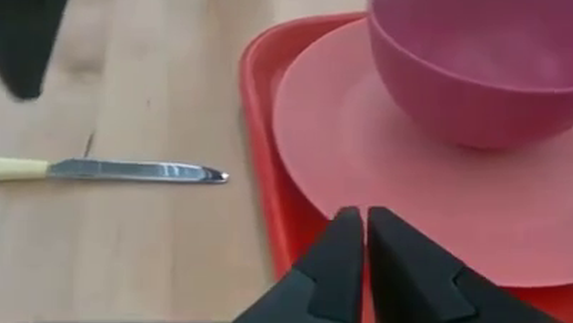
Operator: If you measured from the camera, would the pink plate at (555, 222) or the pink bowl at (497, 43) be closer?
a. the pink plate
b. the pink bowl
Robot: a.
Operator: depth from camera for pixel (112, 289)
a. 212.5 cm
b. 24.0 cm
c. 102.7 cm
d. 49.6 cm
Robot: b.
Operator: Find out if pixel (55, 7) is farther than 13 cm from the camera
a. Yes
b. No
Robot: a.
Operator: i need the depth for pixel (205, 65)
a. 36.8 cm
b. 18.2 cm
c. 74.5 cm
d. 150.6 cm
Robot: a.
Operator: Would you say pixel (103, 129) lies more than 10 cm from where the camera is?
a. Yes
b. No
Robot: a.
